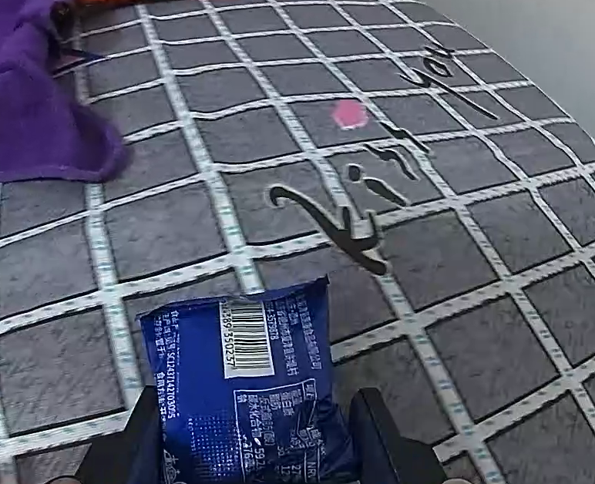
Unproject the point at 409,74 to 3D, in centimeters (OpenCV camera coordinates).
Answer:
(6.2, -9.2, 24.4)

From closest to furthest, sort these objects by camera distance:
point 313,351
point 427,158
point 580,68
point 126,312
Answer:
point 313,351, point 126,312, point 427,158, point 580,68

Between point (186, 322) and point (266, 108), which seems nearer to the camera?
point (186, 322)

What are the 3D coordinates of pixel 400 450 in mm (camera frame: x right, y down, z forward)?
(20, 40, 84)

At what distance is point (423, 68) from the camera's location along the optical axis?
0.824ft

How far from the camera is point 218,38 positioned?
24.9 cm

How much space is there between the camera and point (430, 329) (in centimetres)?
13.8

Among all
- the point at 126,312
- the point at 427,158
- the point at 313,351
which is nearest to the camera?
the point at 313,351

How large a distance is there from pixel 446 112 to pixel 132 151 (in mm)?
148

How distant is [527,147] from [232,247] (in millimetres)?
152

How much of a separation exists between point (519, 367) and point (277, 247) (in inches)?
3.38

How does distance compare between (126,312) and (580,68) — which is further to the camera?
(580,68)

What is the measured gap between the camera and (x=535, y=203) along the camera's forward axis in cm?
18.1

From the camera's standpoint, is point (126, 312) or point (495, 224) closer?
point (126, 312)

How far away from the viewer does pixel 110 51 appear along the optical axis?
0.235 m

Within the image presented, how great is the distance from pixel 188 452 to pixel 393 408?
0.185 ft

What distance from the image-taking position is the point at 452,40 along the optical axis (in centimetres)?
28.4

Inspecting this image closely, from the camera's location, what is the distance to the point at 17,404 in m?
0.111

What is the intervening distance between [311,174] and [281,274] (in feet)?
0.156

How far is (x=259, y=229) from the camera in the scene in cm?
15.7

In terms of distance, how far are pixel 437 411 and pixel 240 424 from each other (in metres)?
0.057

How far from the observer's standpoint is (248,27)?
263 millimetres

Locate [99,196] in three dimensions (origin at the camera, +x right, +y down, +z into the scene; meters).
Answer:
(-0.072, -0.017, 0.162)
